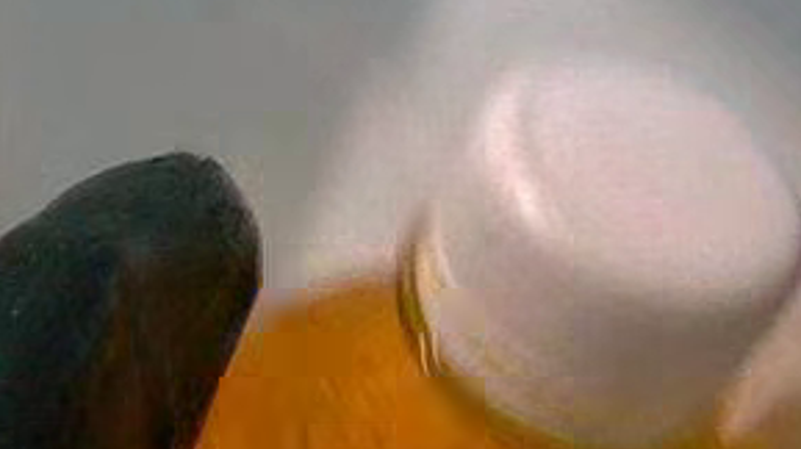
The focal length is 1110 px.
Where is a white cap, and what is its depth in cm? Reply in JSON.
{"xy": [611, 250], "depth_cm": 8.1}
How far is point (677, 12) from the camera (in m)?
0.111
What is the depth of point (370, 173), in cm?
14.4
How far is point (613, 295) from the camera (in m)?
0.080
